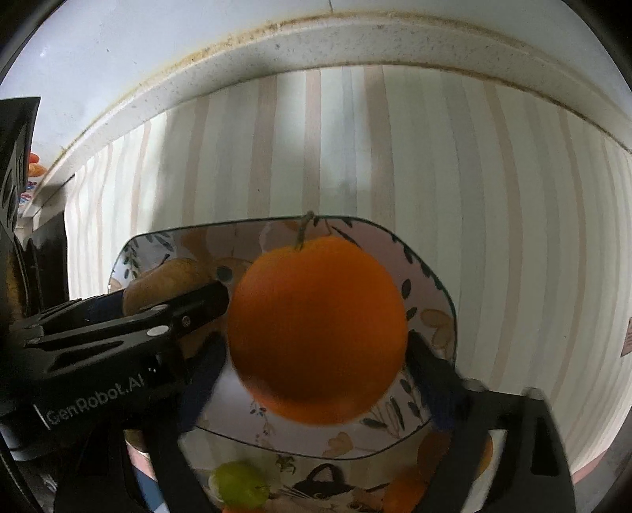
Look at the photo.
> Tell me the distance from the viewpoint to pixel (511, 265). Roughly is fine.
12 cm
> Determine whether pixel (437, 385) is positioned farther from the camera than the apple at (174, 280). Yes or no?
no
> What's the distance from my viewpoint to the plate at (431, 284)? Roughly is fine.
11 cm
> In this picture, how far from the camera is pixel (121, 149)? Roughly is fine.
19 cm
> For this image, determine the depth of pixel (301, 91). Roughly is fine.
14 cm
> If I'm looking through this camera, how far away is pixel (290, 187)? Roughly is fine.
15 cm
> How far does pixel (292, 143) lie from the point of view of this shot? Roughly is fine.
15 cm
